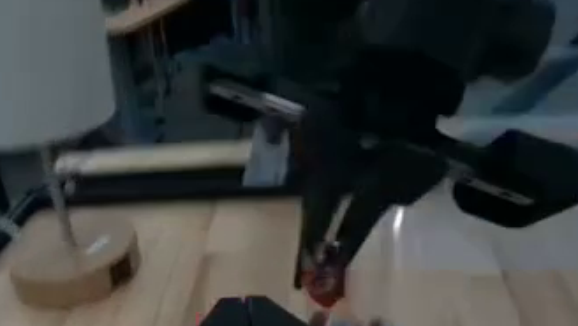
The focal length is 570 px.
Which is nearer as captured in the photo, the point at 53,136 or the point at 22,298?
the point at 53,136

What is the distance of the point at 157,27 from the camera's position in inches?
138.77

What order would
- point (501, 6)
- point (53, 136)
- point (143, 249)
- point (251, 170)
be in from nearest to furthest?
1. point (501, 6)
2. point (53, 136)
3. point (143, 249)
4. point (251, 170)

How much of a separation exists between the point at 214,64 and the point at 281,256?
1.118ft

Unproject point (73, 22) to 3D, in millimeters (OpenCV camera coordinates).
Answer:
(-176, -116, 457)

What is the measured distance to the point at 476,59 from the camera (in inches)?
9.81

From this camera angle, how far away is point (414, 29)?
24.4 cm

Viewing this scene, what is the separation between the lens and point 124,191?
2.351ft

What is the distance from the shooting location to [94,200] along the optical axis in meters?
0.711

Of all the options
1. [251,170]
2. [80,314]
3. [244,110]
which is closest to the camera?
[244,110]

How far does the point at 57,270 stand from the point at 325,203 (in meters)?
0.361

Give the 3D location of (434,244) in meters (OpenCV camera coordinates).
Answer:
(0.131, 0.076, 0.553)

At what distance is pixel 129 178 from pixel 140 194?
50 mm

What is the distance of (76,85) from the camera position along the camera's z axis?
1.530 ft

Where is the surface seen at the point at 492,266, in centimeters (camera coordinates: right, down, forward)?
(18.1, 9.6, 54.8)

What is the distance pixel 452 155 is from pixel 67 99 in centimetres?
31.6

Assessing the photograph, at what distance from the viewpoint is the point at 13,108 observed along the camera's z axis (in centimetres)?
43.9

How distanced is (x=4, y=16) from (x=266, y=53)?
0.253 m

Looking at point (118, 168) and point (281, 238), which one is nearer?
point (281, 238)

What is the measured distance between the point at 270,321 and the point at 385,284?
459mm

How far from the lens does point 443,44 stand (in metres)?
0.245

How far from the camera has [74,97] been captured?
468mm

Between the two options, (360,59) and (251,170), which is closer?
(360,59)
